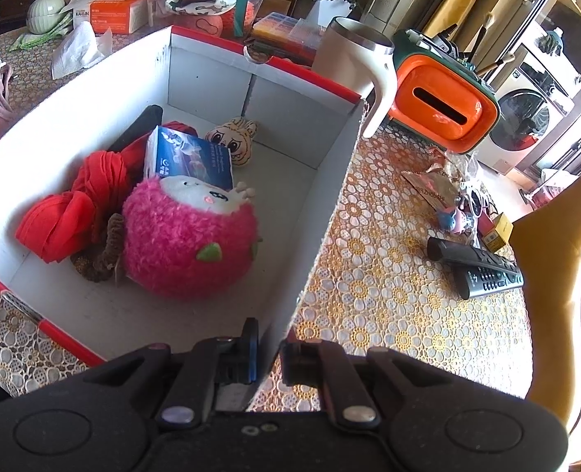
How far is the surface at <41, 345> from where the picture was taken? Roughly is fine. Answer: ~6 inches
How far back from the lens is the surface at <65, 238>? Roughly is fine. Answer: ~7 inches
Which has the larger depth value, the surface at <501, 83> or the surface at <358, 281>? Answer: the surface at <501, 83>
does the surface at <518, 187> exceed 200 inches in distance from the camera
Answer yes or no. Answer: no
i need the depth for the surface at <165, 332>
Roughly is fine. Answer: ~8 inches
For this image, determine the depth of the surface at <324, 9>. Roughly is fine. Answer: ~51 inches
Measure how far the surface at <324, 9> and the surface at <501, 83> are from each other. Roughly is fine. Answer: ~40 inches
